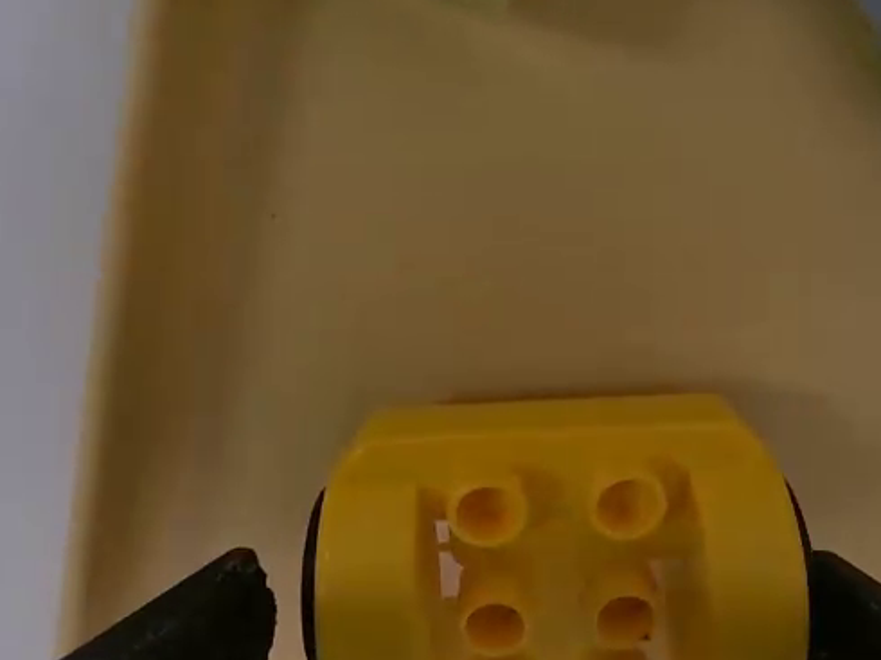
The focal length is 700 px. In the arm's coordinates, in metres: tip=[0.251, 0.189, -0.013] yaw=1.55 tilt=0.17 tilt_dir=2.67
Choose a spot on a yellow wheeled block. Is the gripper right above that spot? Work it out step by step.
Yellow wheeled block: pixel (556, 570)
Going straight down, the gripper lands at: (529, 590)
Error right in the image ≈ 0.003 m
Error up in the image ≈ 0.006 m
Image right, in the arm's axes = (cos(yaw), sin(yaw)) = (cos(1.55), sin(1.55)) = (0.021, 1.000)
Image up, in the arm's axes = (-sin(yaw), cos(yaw)) = (-1.000, 0.021)
Move = error right × image right + error up × image up = 0.003 × (0.021, 1.000) + 0.006 × (-1.000, 0.021) = (-0.006, 0.003) m
Target = tip + move = (0.251, 0.189) + (-0.006, 0.003) = (0.245, 0.192) m
Length of the move = √((-0.006)² + 0.003²) = 0.007 m
Lined up (within 0.02 m)? 0.007 < 0.02, so yes
